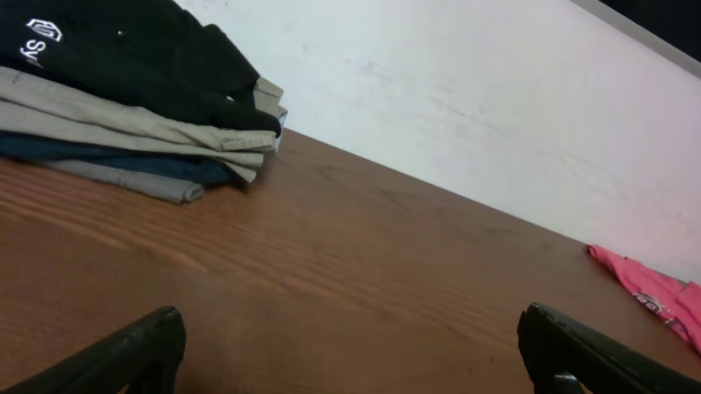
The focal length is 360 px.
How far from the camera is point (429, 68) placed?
0.561 metres

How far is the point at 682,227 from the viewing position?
0.767 m

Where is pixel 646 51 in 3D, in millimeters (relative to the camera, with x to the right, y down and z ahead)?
(475, -237, 571)

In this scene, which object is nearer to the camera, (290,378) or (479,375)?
(290,378)

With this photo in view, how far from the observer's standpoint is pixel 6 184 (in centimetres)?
28.5

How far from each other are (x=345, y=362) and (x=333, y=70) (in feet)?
1.402

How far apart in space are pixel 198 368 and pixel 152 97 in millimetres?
231

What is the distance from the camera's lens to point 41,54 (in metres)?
0.280

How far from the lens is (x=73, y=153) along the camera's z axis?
30.9 cm

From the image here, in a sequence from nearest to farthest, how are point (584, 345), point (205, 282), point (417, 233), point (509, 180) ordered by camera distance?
point (584, 345) → point (205, 282) → point (417, 233) → point (509, 180)

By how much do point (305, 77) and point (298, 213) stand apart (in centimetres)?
24.9

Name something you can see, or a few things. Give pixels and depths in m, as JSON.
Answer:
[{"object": "white wall", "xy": [460, 99], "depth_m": 0.590}]

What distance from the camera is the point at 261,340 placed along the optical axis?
27.1 cm

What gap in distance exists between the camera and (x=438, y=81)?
572 millimetres

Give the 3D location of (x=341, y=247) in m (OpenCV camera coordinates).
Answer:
(-0.014, 0.056, 0.403)

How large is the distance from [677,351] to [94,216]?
79.6cm

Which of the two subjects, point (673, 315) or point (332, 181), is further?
point (673, 315)

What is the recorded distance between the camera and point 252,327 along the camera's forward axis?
276 mm
